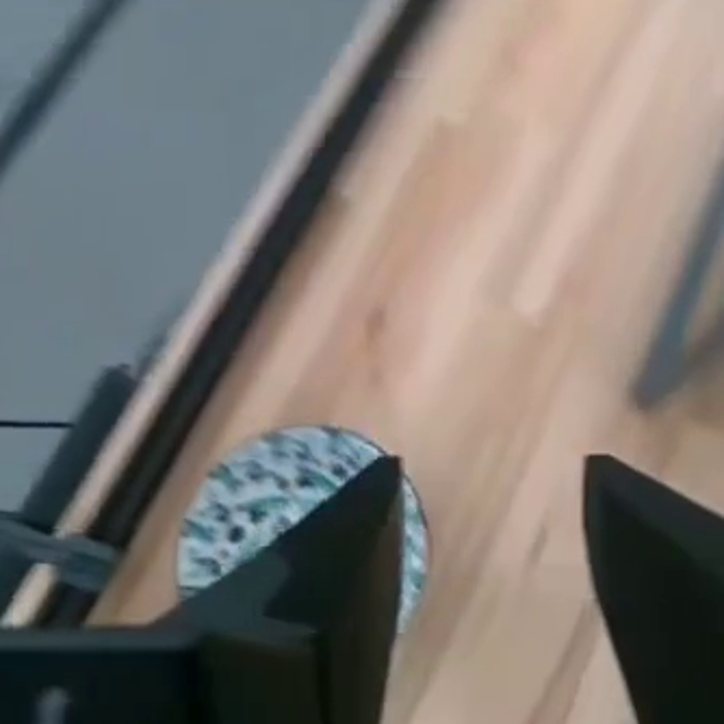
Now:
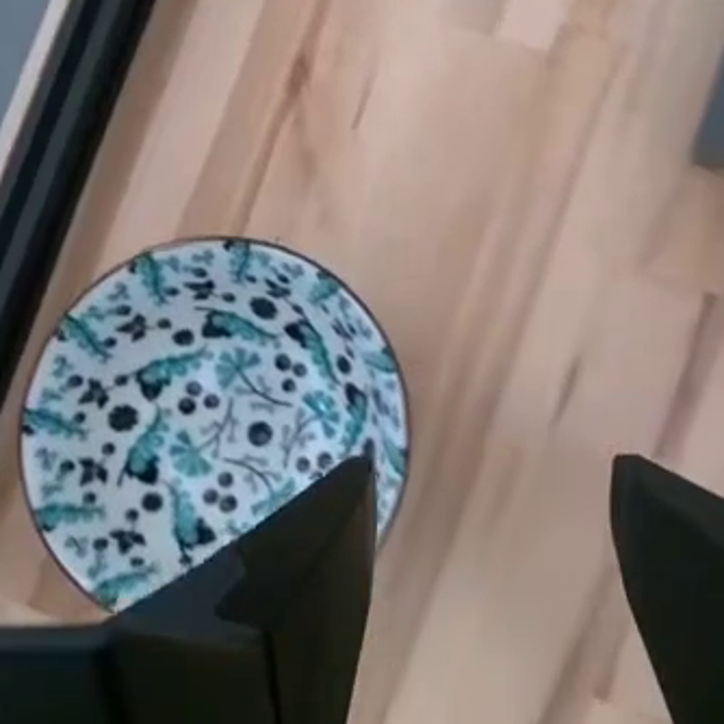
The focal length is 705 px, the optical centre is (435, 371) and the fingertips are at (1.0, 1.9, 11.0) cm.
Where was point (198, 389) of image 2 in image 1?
[286, 520]
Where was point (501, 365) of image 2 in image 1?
[494, 525]
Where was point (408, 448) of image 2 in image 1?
[425, 575]
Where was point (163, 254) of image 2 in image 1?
[284, 432]
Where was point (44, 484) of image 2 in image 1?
[188, 571]
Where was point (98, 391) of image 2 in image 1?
[227, 514]
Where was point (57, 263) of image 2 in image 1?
[197, 423]
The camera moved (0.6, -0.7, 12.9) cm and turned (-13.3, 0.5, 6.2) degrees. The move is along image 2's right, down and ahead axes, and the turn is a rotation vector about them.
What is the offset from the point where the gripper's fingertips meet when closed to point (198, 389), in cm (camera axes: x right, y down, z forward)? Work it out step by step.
Match in image 1: (286, 520)
Lens distortion: small
Corrected for the turn = (286, 520) rotated by (13.3, -0.5, -6.2) degrees = (291, 370)
Shift in x = 291 − 198 = 93 px
Pixels from centre = 291 − 435 = -144 px
Depth = (focal length × move right − pixels from centre × move ahead) / shift = (705 × 0.6 − (-144) × 12.9) / 93 = (423 − (-1857.6)) / 93 = 2280.6 / 93 = 24.5 cm
Right of the camera = (x − centre x) × depth / focal length = (198 − 435) × 24.5 / 705 = -8.2 cm
Down from the camera = (y − centre y) × depth / focal length = (389 − 371) × 24.5 / 705 = 0.6 cm
From the fingertips = (right, down, depth) − fingertips = (-8.2, 0.6, 24.5) − (1.0, 1.9, 11.0) = (-9.2, -1.3, 13.5) cm
If I closed now, would that point be between the fingertips? no
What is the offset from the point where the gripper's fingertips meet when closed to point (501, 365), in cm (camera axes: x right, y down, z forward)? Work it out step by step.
Match in image 1: (494, 525)
Lens distortion: small, but there's too little parallax to triangulate reliably
Estimated depth ≈ 25.8 cm
Right of the camera = (x − centre x) × depth / focal length = (501 − 435) × 25.8 / 705 = 2.4 cm
Down from the camera = (y − centre y) × depth / focal length = (365 − 371) × 25.8 / 705 = -0.2 cm
From the fingertips = (right, down, depth) − fingertips = (2.4, -0.2, 25.8) − (1.0, 1.9, 11.0) = (1.4, -2.1, 14.8) cm
If I closed now, would that point be between the fingertips? no
